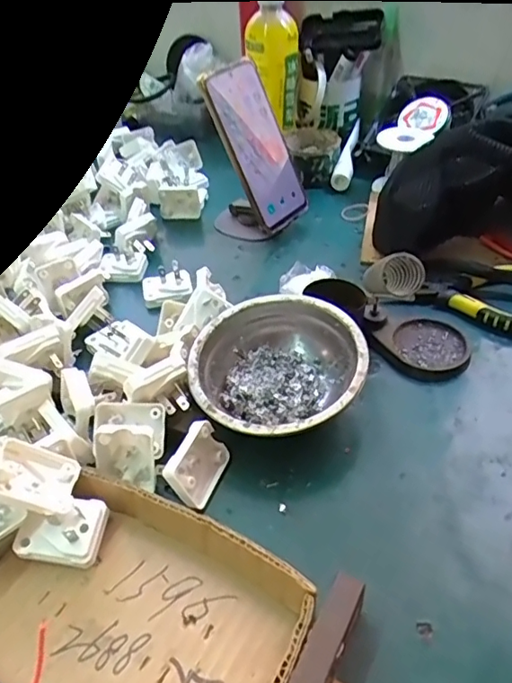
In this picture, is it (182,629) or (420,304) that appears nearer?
(182,629)

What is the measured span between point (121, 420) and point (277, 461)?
114 millimetres

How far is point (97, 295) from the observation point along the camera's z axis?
47.0 centimetres

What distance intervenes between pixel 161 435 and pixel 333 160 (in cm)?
42.6

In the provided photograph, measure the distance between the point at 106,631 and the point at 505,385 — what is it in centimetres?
32.4

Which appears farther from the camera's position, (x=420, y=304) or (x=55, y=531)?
(x=420, y=304)

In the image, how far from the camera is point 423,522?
0.342m

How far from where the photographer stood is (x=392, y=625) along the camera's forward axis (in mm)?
293

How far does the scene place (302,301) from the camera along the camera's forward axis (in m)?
0.423

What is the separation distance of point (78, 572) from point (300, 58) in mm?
610

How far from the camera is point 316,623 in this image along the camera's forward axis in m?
0.265

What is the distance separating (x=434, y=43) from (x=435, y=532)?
0.605 meters

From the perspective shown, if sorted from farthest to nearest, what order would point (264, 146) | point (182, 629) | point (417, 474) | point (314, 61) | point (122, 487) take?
point (314, 61) → point (264, 146) → point (417, 474) → point (122, 487) → point (182, 629)

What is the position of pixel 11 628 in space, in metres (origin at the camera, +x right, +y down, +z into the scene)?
(-0.133, 0.156, 0.290)

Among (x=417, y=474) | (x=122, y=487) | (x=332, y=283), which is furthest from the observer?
(x=332, y=283)

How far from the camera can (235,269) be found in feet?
1.789

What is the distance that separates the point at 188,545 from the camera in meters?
0.320

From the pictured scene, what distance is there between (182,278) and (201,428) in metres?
0.201

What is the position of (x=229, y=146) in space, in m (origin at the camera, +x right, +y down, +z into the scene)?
(-0.026, -0.194, 0.528)

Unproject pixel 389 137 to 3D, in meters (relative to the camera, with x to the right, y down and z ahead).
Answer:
(0.150, -0.229, 0.601)

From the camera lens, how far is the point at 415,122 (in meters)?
0.646

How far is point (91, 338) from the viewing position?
1.519 feet

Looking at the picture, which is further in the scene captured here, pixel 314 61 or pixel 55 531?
pixel 314 61
